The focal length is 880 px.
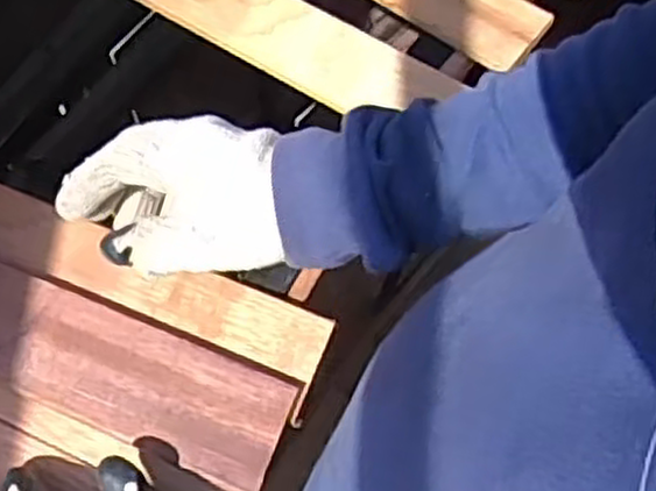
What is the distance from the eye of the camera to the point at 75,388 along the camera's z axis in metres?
0.497

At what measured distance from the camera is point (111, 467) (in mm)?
453

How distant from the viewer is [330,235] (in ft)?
1.542

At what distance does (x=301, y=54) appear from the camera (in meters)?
0.624

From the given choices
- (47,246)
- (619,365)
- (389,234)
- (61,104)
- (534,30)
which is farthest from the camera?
(61,104)

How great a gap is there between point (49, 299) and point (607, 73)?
335mm

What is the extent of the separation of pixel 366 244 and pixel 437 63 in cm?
23.1

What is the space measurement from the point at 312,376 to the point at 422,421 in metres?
0.167

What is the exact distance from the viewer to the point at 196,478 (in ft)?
1.613

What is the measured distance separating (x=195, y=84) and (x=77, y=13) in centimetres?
15.9

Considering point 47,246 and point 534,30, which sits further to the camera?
point 534,30

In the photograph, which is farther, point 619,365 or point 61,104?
point 61,104

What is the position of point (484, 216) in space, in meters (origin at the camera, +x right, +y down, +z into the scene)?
(0.081, -0.017, 0.478)

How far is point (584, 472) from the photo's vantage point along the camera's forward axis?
0.259m

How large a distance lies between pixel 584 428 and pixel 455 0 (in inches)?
17.75

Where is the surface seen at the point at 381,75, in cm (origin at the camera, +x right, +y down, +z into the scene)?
(3.8, -12.2, 62.3)

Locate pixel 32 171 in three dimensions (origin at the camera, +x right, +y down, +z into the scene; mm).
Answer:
(-299, -74, 860)

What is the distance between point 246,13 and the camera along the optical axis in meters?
0.630

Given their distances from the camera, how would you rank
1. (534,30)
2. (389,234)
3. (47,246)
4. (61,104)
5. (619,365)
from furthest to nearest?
(61,104), (534,30), (47,246), (389,234), (619,365)

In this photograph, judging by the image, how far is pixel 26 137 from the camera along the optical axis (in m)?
0.856

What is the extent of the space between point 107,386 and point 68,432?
0.033 metres

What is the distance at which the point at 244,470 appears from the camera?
0.487 meters
